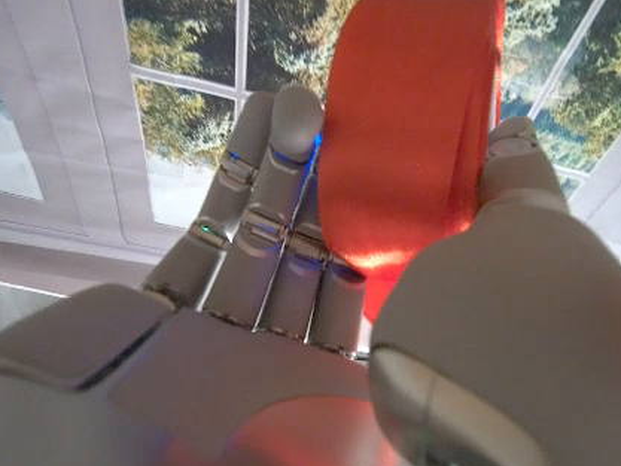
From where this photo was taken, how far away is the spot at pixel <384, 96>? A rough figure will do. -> That's 0.09 m.
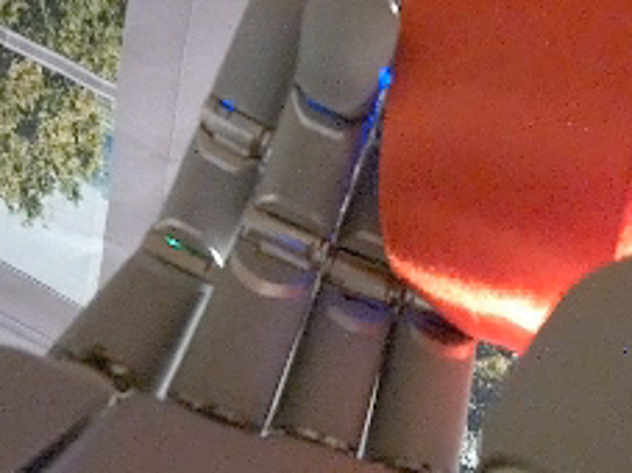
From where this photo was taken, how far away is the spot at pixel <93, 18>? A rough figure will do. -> That's 0.48 m.
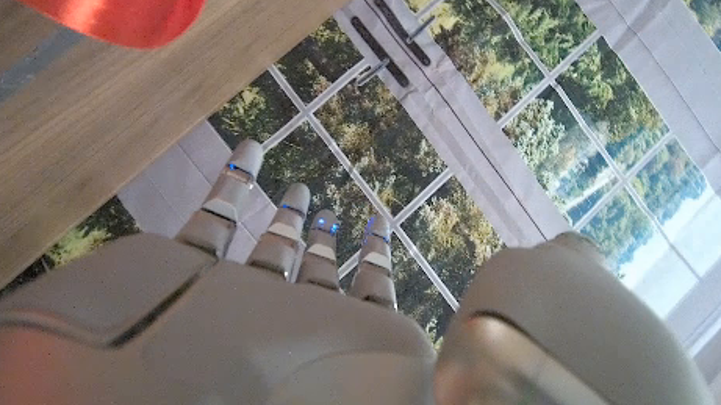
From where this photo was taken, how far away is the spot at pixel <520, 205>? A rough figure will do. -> That's 0.54 m.
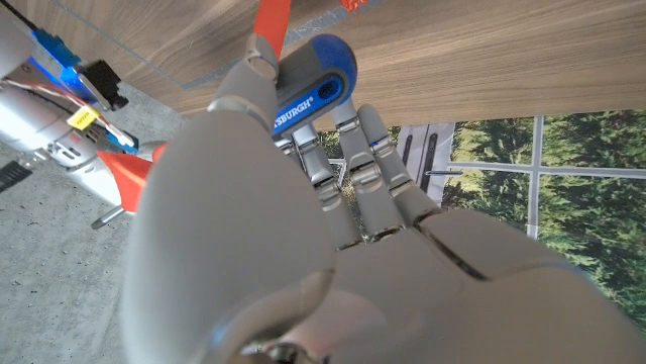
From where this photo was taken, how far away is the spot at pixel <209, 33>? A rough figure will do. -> That's 0.39 m.
